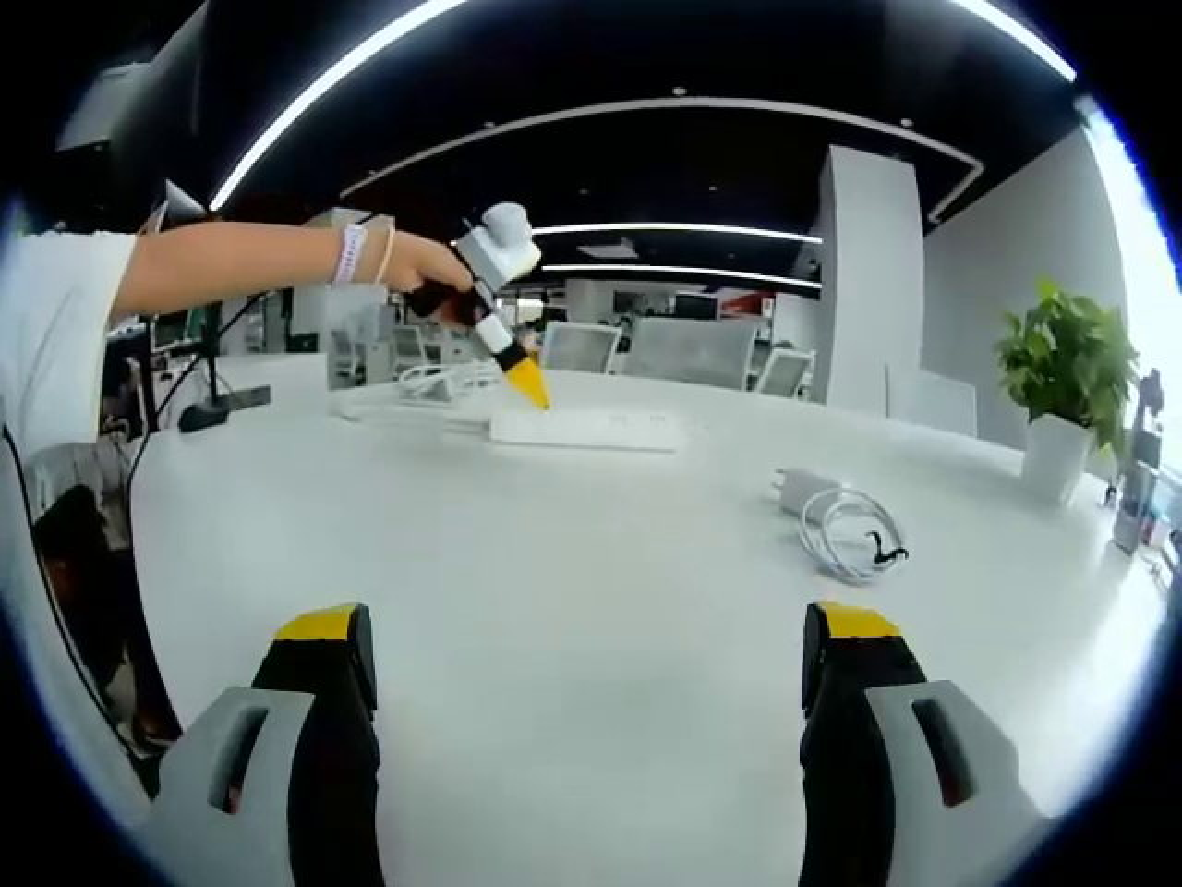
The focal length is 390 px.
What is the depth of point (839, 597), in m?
0.164
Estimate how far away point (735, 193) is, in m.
3.187
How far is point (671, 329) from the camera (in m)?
1.300
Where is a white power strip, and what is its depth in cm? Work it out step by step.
Pixel: (593, 429)
Endpoints: (492, 423), (682, 433)
Size in pixels = sqrt((682 - 492)^2 + (433 - 423)^2) = 190 px
True size ≈ 19.9 cm
Depth = focal length * true size / size in pixels = 390 * 19.9 / 190 = 40.8 cm
